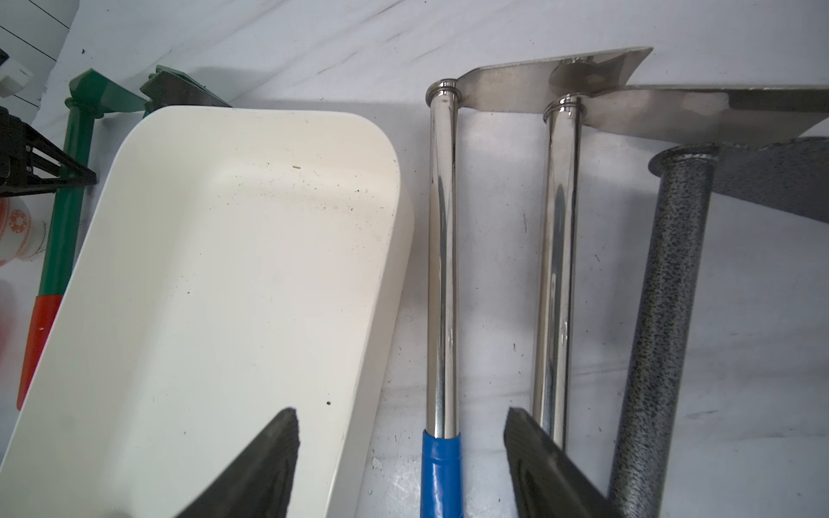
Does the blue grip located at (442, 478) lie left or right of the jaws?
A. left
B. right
B
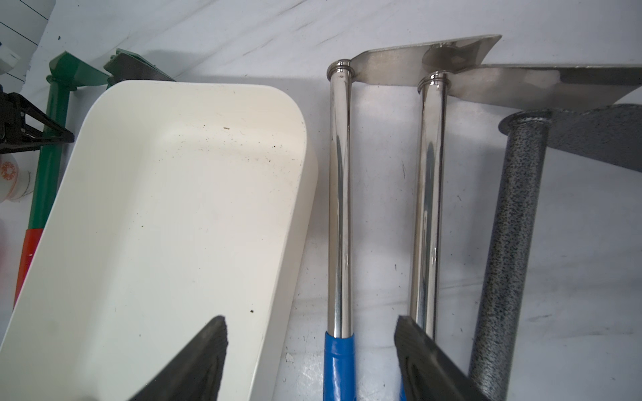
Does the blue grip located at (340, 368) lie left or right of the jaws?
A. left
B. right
B
